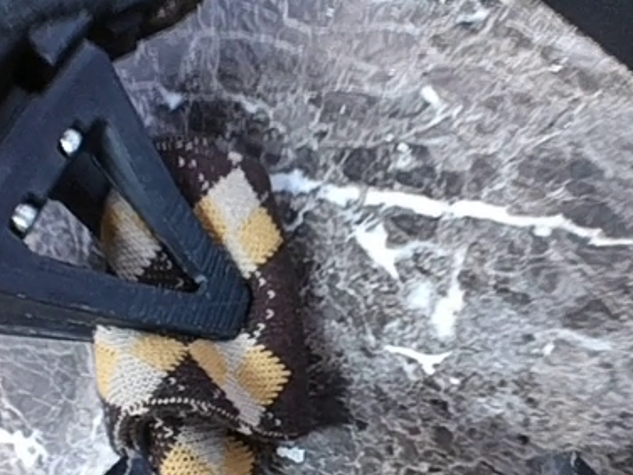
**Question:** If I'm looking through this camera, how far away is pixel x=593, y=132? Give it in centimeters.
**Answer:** Somewhere near 17.3 cm.

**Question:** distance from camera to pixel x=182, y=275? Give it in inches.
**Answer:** 5.6 in or so.

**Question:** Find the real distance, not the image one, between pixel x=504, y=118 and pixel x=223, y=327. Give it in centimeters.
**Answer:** Looks like 11.2 cm.

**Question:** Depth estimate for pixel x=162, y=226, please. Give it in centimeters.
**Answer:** The camera is 13.8 cm from pixel x=162, y=226.

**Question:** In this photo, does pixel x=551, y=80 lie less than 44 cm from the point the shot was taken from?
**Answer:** yes

